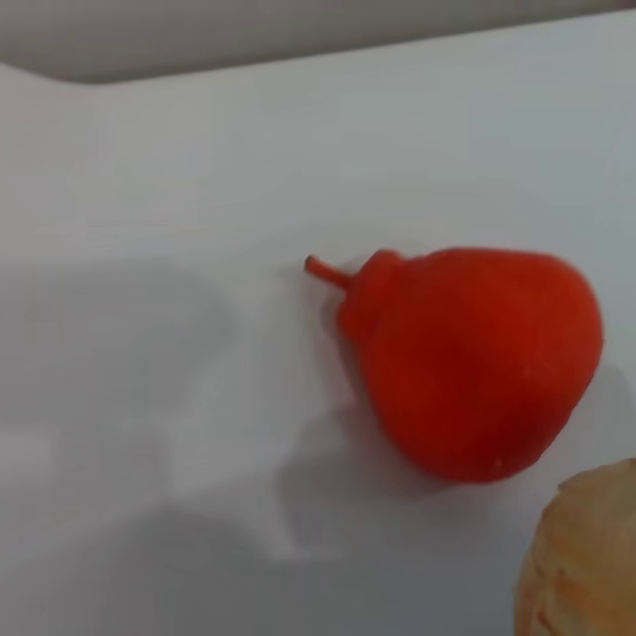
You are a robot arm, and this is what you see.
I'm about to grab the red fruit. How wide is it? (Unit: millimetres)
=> The true width of the red fruit is 78 mm.
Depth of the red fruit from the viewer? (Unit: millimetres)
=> The red fruit is at a depth of 247 mm.
